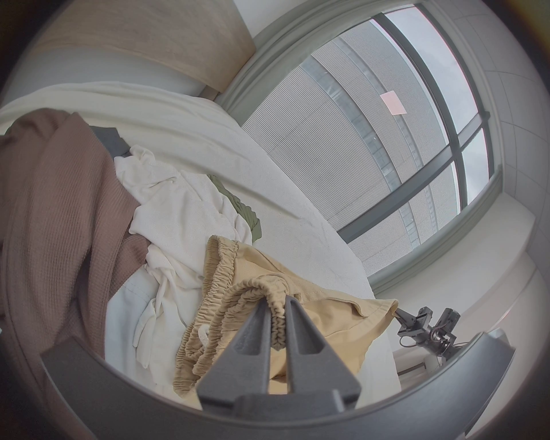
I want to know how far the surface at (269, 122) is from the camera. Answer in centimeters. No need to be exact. 98 centimeters
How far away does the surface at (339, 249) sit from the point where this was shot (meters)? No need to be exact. 0.92 meters
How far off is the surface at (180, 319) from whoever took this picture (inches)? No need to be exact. 4 inches
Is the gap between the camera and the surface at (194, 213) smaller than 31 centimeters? Yes
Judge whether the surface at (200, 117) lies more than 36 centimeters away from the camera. Yes
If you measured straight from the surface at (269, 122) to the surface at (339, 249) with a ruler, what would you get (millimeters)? 1025 millimeters
